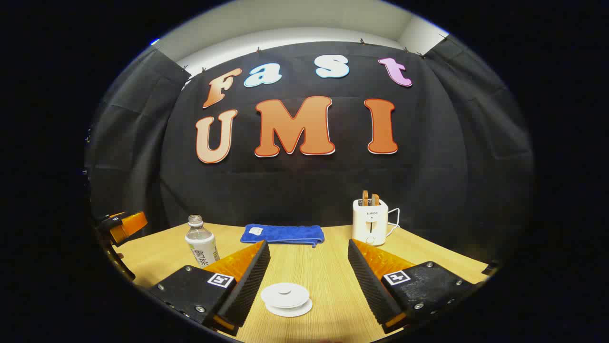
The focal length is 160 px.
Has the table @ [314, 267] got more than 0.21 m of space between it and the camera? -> Yes.
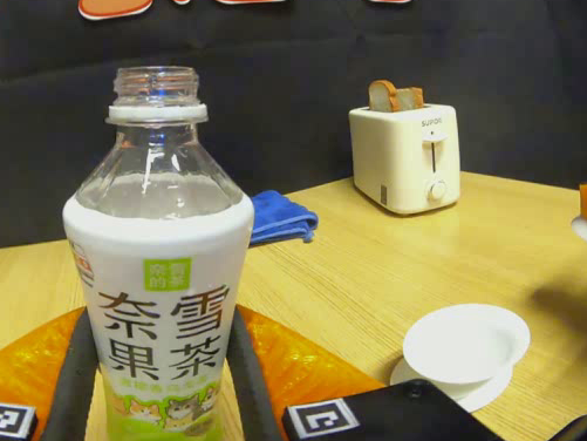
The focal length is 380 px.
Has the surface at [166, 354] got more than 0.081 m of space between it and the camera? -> Yes.
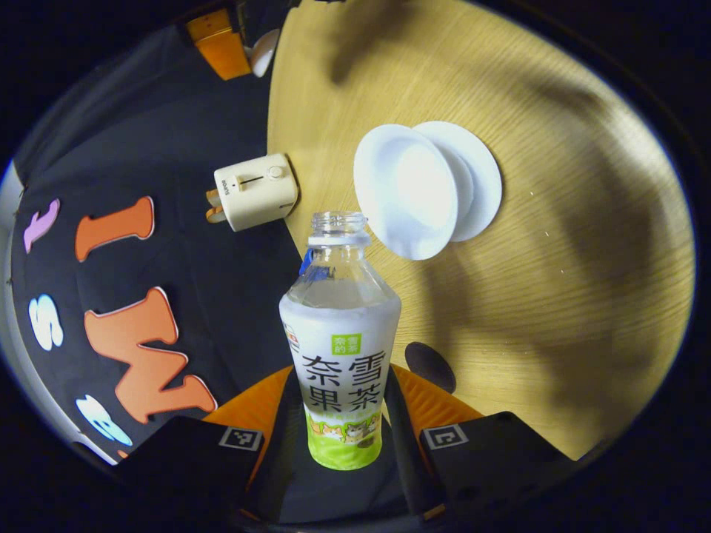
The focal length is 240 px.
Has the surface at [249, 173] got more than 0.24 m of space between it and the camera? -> Yes.
